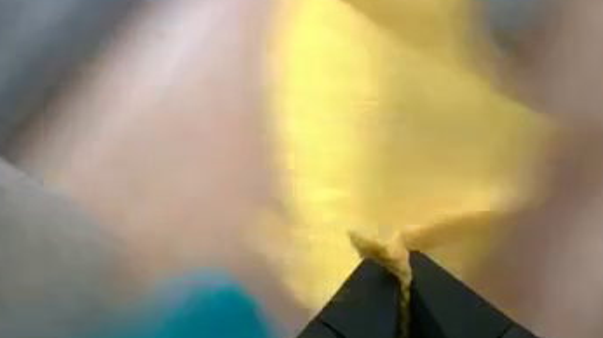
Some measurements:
How far from the camera would you say the spot at (129, 331) is?
31.7 centimetres.
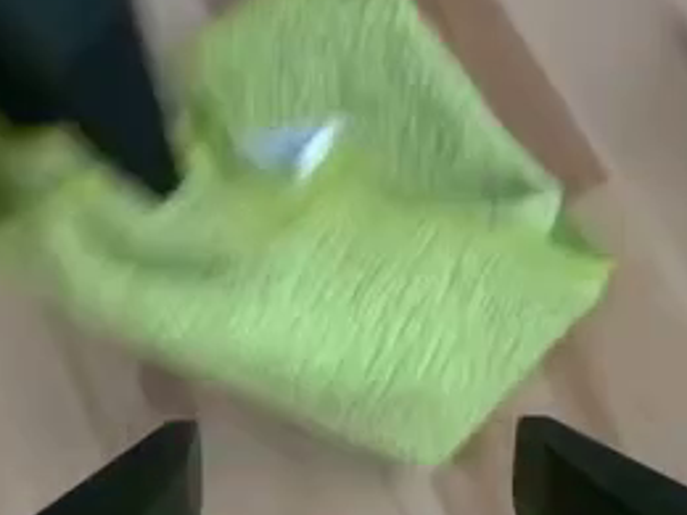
How far from the camera would you say the spot at (128, 426) is?
27.7 centimetres.
